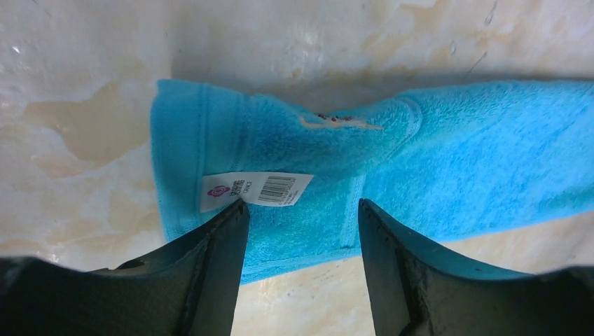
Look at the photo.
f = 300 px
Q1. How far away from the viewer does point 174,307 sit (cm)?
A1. 6.5cm

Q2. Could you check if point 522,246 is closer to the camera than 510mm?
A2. Yes

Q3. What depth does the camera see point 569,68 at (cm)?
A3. 19.7cm

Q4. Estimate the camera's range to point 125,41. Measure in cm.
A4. 10.3cm

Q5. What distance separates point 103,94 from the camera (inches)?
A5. 4.2in

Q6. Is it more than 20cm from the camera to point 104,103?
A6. No

